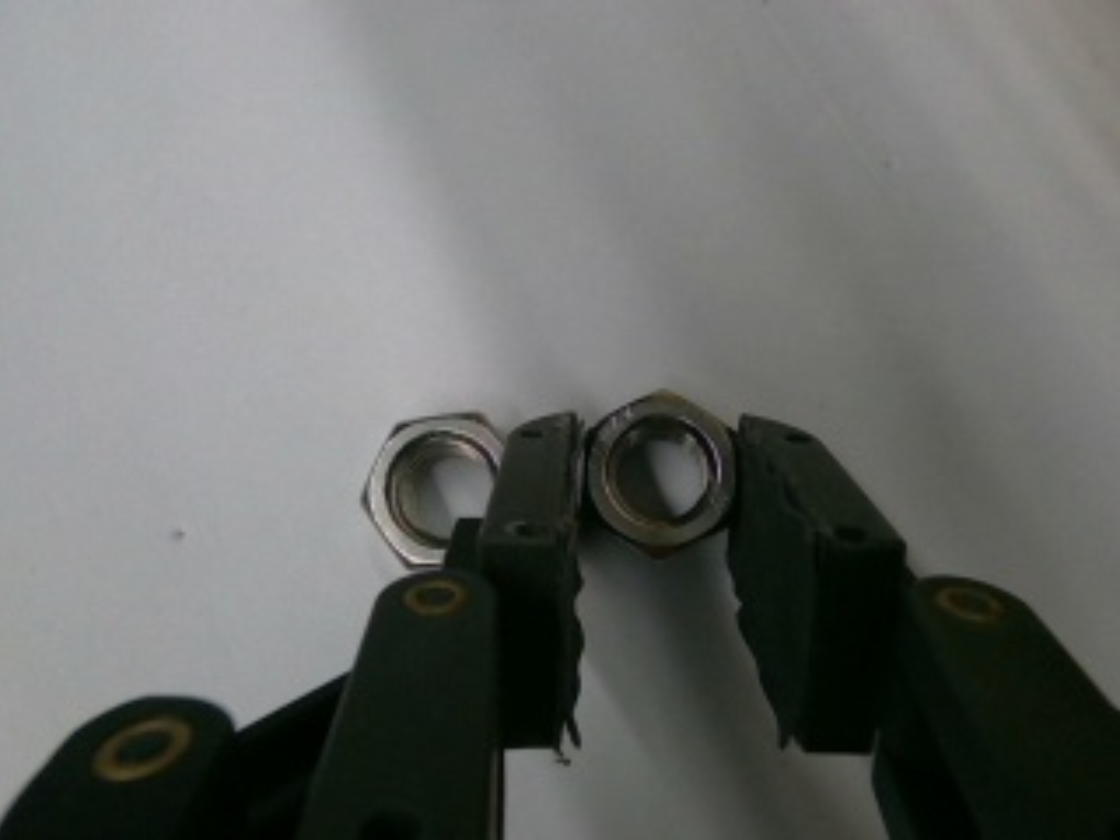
### Does a 4 cm opening suffice to grasp the small shiny steel hex nut located at x=656, y=418 across its width? Return JSON.
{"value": true}

